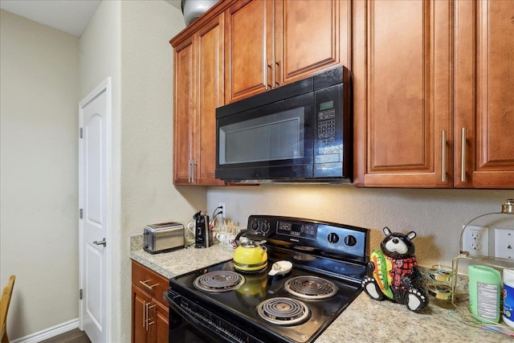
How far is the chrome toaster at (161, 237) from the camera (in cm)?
163.9
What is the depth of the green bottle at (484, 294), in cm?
82.1
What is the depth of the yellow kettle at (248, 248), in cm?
127.0
